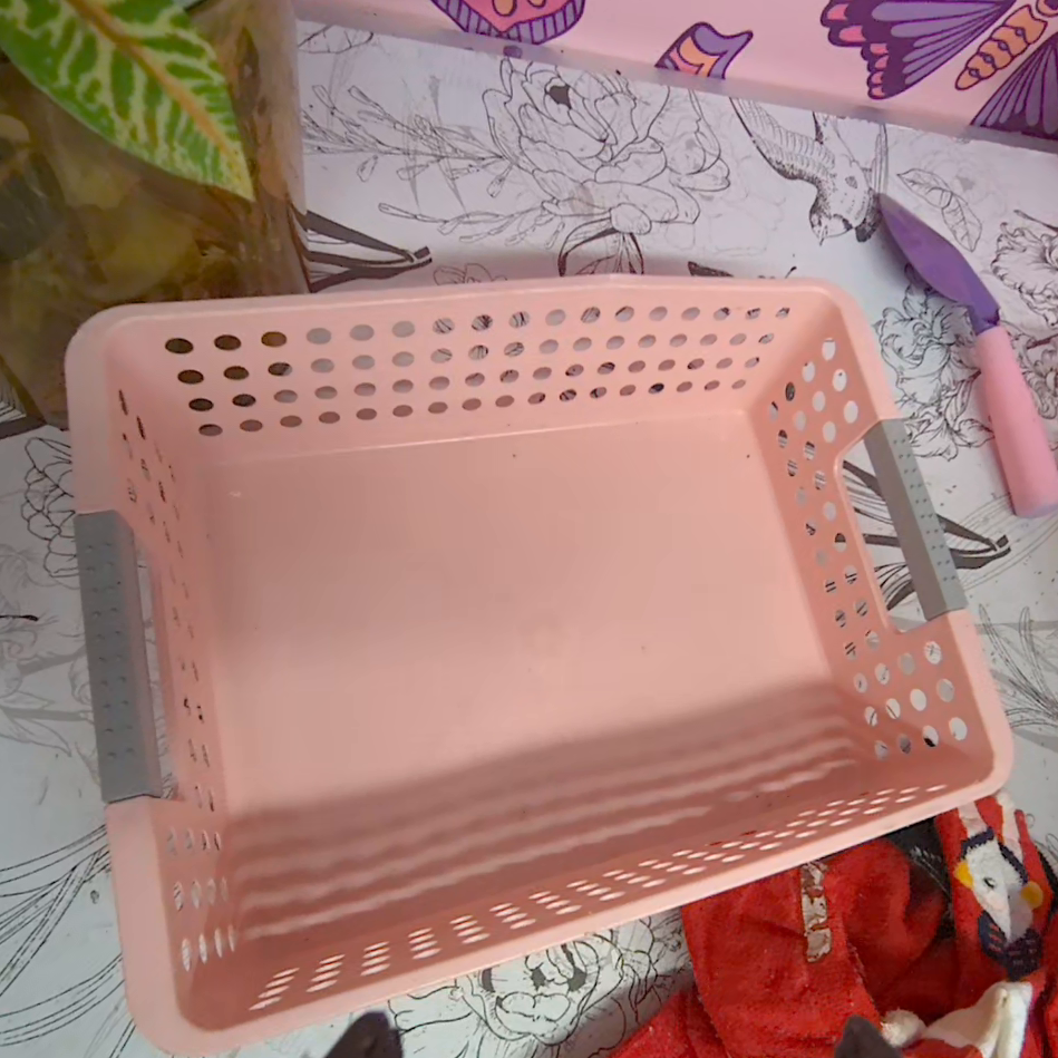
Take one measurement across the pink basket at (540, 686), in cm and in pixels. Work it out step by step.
Actual size ≈ 29.2 cm
Edge pixels: (92, 689), (956, 581)
Apparent size = √((956 − 92)² + (689 − 581)²) = 871 px
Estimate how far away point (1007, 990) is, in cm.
26.0
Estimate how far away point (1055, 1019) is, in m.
0.281
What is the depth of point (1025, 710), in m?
0.394
